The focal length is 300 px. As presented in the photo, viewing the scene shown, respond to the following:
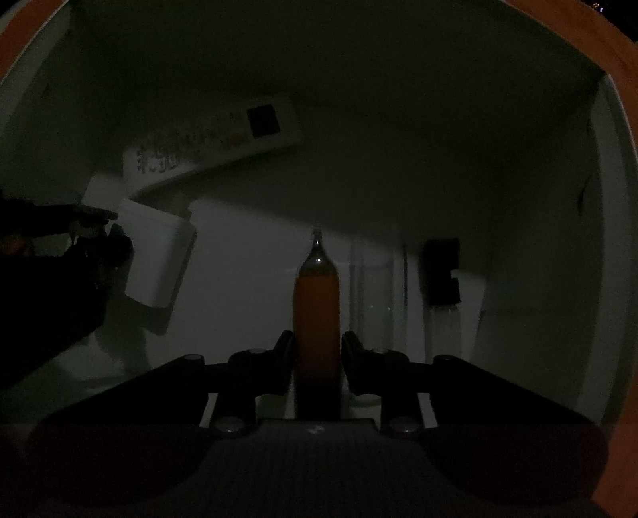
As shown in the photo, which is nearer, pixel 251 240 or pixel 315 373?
pixel 315 373

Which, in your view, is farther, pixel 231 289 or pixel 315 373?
pixel 231 289

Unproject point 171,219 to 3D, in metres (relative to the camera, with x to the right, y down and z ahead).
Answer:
(-0.093, -0.032, 0.161)

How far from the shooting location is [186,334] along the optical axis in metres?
0.18

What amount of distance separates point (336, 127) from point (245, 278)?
0.404 feet

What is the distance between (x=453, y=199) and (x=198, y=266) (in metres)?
0.18

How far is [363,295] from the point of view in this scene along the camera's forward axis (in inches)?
7.30

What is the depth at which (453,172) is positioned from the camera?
0.653 feet

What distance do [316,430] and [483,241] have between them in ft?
0.63

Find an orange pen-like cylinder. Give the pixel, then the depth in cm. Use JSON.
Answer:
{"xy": [316, 302], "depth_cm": 13.4}

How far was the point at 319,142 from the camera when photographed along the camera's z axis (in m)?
0.19

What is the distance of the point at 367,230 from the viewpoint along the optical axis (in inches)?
7.45

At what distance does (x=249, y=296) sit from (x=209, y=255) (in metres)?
0.04

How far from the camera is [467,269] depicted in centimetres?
19.4

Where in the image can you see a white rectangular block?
[155,255]

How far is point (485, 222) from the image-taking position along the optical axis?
19.8 cm

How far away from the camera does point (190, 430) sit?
0.169 feet

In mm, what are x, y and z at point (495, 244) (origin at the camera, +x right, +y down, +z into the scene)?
(129, -22, 197)
